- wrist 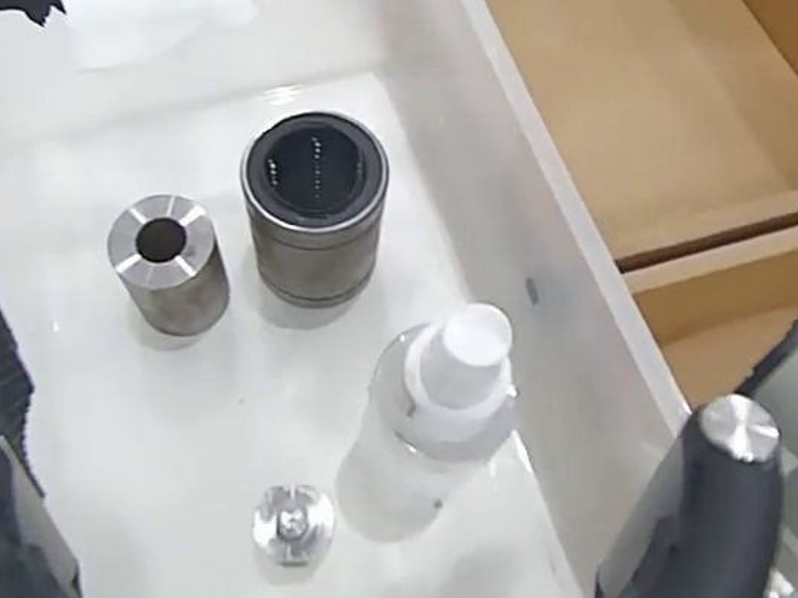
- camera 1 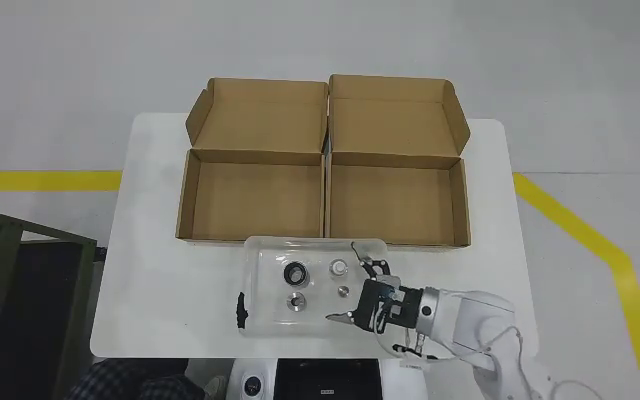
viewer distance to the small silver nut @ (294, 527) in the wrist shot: 21.1 centimeters
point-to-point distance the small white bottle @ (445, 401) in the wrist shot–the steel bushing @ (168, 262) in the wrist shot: 12.9 centimeters
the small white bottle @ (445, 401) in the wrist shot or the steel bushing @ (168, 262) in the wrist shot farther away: the steel bushing
